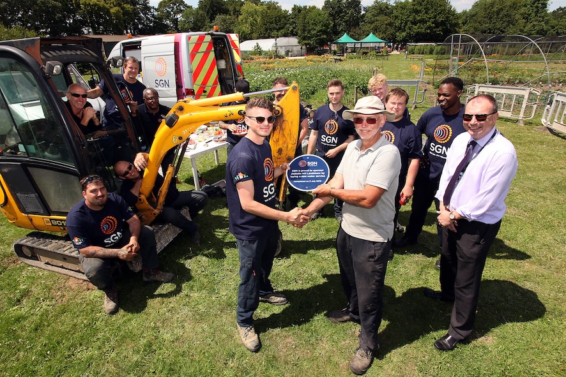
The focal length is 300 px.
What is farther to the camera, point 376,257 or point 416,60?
point 416,60

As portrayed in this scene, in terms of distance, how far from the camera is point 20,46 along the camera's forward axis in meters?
3.01

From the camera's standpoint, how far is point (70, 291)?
12.8 ft

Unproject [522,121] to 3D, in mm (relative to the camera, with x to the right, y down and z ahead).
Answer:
(8464, -2381, 10895)

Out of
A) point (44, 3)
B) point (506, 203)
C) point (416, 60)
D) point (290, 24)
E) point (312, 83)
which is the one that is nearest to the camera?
point (506, 203)

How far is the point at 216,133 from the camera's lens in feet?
23.0

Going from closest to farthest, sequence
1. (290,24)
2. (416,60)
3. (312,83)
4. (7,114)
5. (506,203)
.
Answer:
(7,114), (506,203), (312,83), (416,60), (290,24)

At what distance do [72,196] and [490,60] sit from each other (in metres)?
19.8

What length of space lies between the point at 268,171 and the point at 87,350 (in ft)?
9.00

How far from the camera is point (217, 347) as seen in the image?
3.14 meters

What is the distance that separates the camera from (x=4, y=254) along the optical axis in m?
4.54

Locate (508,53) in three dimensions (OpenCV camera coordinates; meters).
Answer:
(13.30, -8.00, 18.15)

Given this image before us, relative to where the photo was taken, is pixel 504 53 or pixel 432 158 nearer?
pixel 432 158

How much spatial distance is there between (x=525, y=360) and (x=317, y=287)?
7.02 ft

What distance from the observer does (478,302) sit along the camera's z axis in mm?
3650

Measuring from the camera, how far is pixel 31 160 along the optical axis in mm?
3514

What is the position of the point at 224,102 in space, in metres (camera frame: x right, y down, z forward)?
(-0.79, -1.16, 3.95)

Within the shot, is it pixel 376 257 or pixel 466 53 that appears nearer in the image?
pixel 376 257

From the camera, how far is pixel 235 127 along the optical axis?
5.28 metres

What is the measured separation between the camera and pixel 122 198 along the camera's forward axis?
3.51m

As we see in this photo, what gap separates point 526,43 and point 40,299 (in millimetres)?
21593

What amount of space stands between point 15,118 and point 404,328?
502cm

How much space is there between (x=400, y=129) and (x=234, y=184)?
7.92 feet
